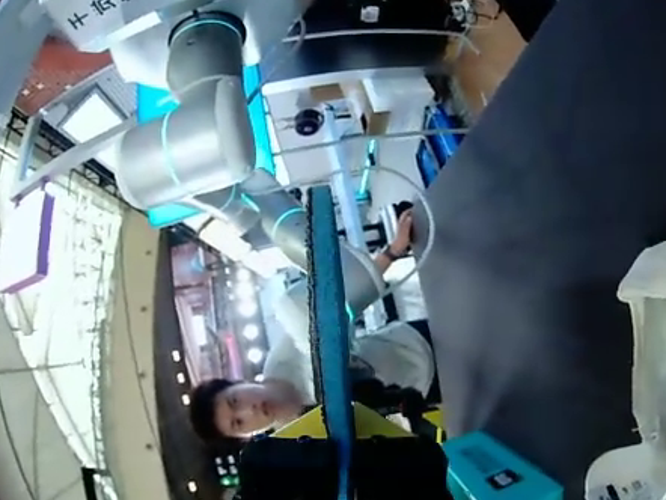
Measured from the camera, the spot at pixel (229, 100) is 33.2 cm away.
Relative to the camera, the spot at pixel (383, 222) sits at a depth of 328.8 cm.
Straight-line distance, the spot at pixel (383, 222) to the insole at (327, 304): 325.7 cm.
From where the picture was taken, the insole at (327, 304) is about 8.8 cm away.
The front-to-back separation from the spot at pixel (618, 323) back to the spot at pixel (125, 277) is 506.2 cm.
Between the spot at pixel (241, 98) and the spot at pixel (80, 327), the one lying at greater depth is the spot at pixel (80, 327).
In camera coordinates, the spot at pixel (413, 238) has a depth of 101.0 cm.
